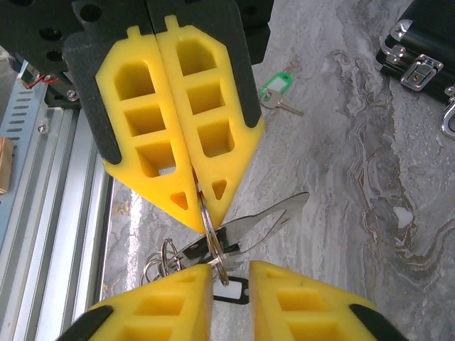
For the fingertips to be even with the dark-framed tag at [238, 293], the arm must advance 106mm.
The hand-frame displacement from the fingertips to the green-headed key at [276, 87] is 58mm right, 20mm up and 279mm forward.
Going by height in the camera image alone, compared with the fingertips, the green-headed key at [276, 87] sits higher.
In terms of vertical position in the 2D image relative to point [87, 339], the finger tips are further up.
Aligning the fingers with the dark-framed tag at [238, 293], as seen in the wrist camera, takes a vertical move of 130mm down.
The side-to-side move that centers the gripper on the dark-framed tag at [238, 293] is 8mm right.
